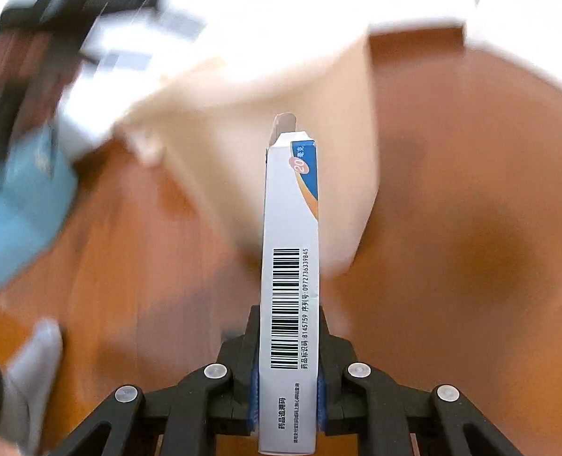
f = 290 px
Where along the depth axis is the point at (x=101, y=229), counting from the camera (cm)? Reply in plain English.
In camera coordinates, the point at (x=101, y=229) has a depth of 60.5 cm.
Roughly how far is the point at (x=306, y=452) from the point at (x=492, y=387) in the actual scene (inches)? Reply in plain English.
As the crow flies, the point at (x=306, y=452) to the point at (x=492, y=387) is 10.0 in.
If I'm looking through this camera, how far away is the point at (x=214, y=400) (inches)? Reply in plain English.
The point at (x=214, y=400) lies at roughly 2.7 in from the camera.
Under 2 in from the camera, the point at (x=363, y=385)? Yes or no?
No
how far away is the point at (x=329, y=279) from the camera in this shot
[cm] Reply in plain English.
The point at (x=329, y=279) sits 34.1 cm from the camera.
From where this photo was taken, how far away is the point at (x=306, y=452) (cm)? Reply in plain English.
In camera coordinates, the point at (x=306, y=452) has a depth of 7.0 cm.
